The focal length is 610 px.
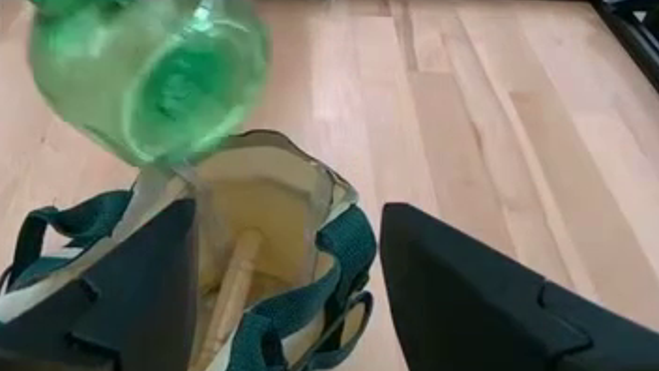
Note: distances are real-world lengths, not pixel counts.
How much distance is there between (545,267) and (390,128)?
16.9 cm

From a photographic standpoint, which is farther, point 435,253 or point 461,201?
point 461,201

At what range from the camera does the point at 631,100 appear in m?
0.61

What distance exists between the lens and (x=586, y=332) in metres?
0.07

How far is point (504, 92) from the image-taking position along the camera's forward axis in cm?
60.0

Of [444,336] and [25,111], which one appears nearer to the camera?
[444,336]

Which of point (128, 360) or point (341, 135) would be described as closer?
point (128, 360)

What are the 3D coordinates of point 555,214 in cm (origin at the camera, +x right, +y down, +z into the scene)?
(16.8, 2.0, 49.2)

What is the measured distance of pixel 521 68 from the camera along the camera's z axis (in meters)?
0.63

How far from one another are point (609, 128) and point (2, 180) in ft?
1.71

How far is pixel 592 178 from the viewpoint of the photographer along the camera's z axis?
52.7 centimetres

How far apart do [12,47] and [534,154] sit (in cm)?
50.6

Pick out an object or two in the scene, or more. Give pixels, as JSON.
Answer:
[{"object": "wooden handle", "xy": [233, 276]}]

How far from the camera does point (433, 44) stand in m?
0.65

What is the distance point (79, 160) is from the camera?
473mm

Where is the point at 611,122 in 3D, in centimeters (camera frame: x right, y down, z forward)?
(25.1, -5.8, 58.3)

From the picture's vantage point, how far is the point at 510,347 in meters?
0.07
